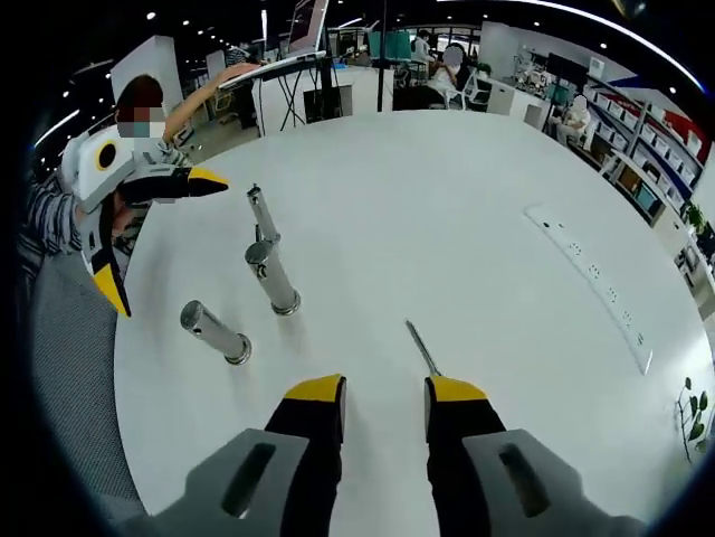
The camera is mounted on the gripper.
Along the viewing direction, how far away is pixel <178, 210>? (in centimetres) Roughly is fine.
28 centimetres.
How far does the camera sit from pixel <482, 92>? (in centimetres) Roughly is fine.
220 centimetres.
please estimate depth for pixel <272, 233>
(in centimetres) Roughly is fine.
22 centimetres.
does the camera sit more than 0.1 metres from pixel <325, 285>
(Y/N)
Y.
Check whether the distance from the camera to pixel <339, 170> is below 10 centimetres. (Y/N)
N.
